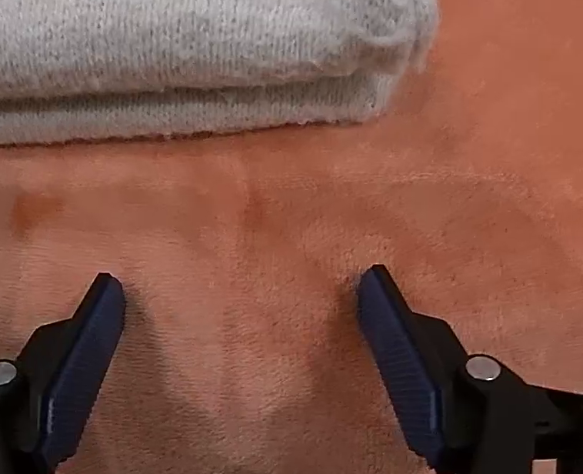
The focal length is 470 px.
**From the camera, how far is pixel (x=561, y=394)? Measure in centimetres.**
Roughly 8.2 cm.

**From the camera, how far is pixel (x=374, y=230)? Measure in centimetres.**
Roughly 13.3 cm.

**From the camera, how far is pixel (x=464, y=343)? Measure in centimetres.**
Roughly 12.2 cm.

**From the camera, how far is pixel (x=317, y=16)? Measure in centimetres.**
Roughly 10.2 cm.

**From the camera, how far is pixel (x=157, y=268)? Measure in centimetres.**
Roughly 12.7 cm.

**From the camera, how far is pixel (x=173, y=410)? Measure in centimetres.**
Roughly 11.4 cm.

